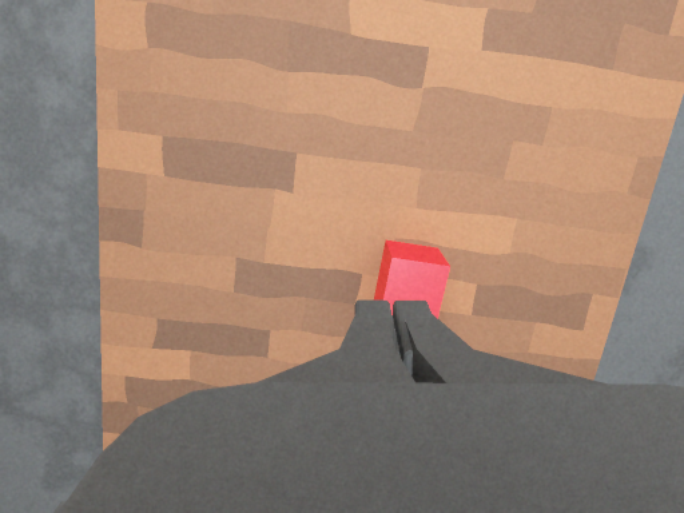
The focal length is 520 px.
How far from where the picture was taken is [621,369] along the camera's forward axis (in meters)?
0.388

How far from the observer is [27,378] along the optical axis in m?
0.380

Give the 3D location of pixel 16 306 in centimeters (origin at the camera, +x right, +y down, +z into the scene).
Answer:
(-22.8, 3.5, 36.2)

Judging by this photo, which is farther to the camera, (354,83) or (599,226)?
(599,226)

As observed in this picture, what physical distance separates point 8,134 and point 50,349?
151 millimetres

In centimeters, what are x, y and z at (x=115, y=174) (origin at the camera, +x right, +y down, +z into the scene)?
(-14.6, -5.3, 33.3)

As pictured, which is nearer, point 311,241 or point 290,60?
point 290,60

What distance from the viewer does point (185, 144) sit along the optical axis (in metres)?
0.328

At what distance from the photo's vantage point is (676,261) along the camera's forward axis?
36.2 cm

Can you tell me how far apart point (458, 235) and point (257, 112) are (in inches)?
6.09

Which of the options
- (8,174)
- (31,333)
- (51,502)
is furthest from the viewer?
(51,502)

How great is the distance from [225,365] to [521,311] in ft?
0.712

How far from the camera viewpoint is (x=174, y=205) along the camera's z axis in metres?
0.340

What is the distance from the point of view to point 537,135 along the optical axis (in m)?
0.331

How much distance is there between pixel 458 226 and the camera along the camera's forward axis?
348 mm

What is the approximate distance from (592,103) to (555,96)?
25 millimetres

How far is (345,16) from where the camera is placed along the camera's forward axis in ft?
1.007
